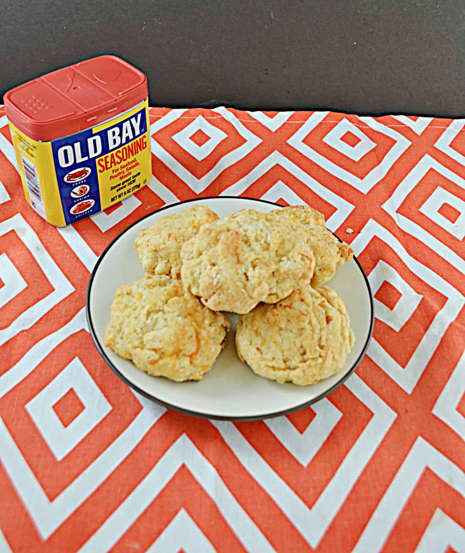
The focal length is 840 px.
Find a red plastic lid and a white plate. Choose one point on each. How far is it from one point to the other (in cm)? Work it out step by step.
Red plastic lid: pixel (75, 98), depth ~ 48.2 cm
White plate: pixel (227, 368), depth ~ 42.8 cm
Difference in the image plane ~ 17.4 cm
Depth difference = 48.2 - 42.8 = 5.4 cm
Total distance = sqrt(difference in the image plane**2 + depth difference**2) = sqrt(17.4**2 + 5.4**2) = 18.2 cm
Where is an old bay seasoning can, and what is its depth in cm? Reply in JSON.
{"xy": [81, 138], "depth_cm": 48.2}
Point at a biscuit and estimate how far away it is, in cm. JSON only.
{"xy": [245, 261], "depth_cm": 40.3}
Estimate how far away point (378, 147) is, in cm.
60.4
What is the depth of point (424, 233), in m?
0.54
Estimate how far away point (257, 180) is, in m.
0.57
